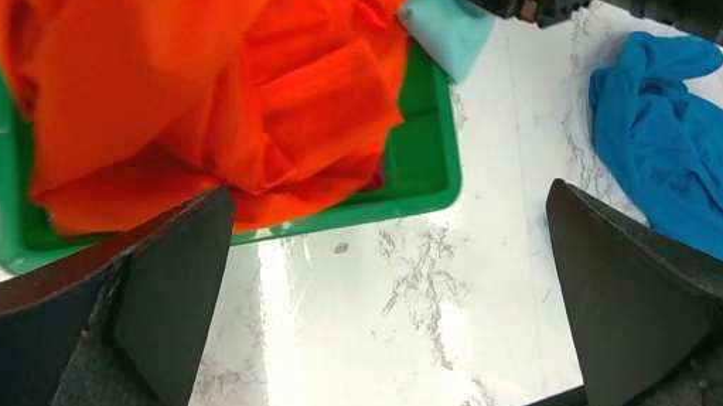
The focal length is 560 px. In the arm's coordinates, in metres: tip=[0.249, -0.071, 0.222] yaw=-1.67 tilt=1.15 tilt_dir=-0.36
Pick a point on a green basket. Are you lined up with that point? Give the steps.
Green basket: at (420, 153)
Spot straight below the gripper: (255, 211)
Offset right in the picture ≈ 0.123 m
Offset up in the picture ≈ 0.043 m
Picture right, in the arm's axes = (cos(yaw), sin(yaw)) = (cos(-1.67), sin(-1.67)) = (-0.099, -0.995)
Picture up, in the arm's axes = (-sin(yaw), cos(yaw)) = (0.995, -0.099)
Move = offset right × picture right + offset up × picture up = 0.123 × (-0.099, -0.995) + 0.043 × (0.995, -0.099) = (0.031, -0.127) m
Goal = tip + move = (0.249, -0.071) + (0.031, -0.127) = (0.280, -0.198) m
Distance to move = √(0.031² + (-0.127)²) = 0.131 m
Lined up (within 0.02 m)? 0.131 ≥ 0.02, so no
